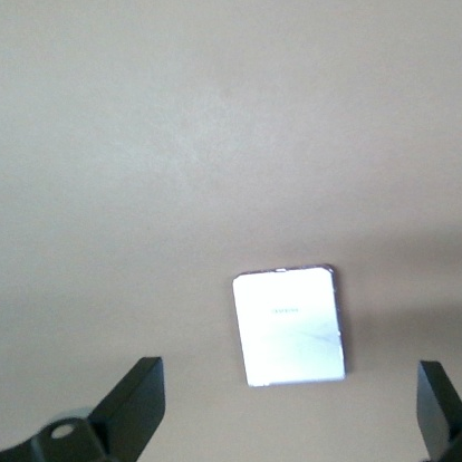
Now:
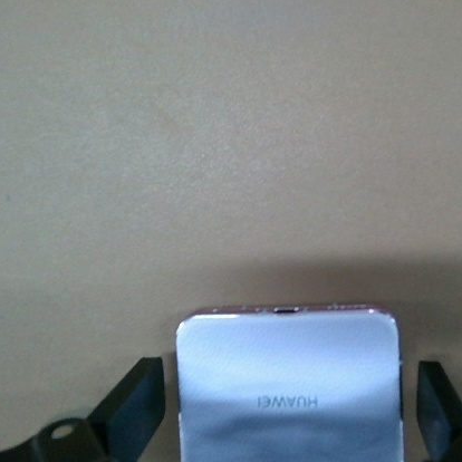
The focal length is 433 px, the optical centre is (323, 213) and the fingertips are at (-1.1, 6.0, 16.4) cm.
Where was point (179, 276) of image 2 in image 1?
[230, 257]
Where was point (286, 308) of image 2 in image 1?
[281, 269]
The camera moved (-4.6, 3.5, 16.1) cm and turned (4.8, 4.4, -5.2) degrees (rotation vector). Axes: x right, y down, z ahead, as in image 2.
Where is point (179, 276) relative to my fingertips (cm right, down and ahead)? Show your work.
Match in image 1: (230, 257)
Lens distortion: small, but the parallax is too slight for a reliable depth
Estimated depth: about 15.9 cm
Right of the camera = (x - centre x) * depth / focal length = (179 - 323) * 15.9 / 433 = -5.3 cm
Down from the camera = (y - centre y) * depth / focal length = (276 - 213) * 15.9 / 433 = 2.3 cm
From the fingertips = (right, down, depth) - fingertips = (-5.3, 2.3, 15.9) - (-1.1, 6.0, 16.4) = (-4.2, -3.7, -0.5) cm
If I closed now, would that point be between the fingertips? no
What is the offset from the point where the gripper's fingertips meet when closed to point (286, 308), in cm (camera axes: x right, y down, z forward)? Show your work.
Match in image 1: (281, 269)
Lens distortion: small
With the camera's turn undone = (281, 269) rotated by (-4.8, -4.4, 5.2) degrees = (240, 301)
Shift in x = 240 - 286 = -46 px
Pixels from centre = 240 - 323 = -83 px
Depth = (focal length * move right - pixels from centre * move ahead) / shift = (433 * (-4.6) - (-83) * 16.1) / (-46) = (-1991.8 - (-1336.3)) / (-46) = -655.5 / (-46) = 14.2 cm
Right of the camera = (x - centre x) * depth / focal length = (286 - 323) * 14.2 / 433 = -1.2 cm
Down from the camera = (y - centre y) * depth / focal length = (308 - 213) * 14.2 / 433 = 3.1 cm
From the fingertips = (right, down, depth) - fingertips = (-1.2, 3.1, 14.2) - (-1.1, 6.0, 16.4) = (-0.1, -2.9, -2.2) cm
If I closed now, would that point be between the fingertips? no
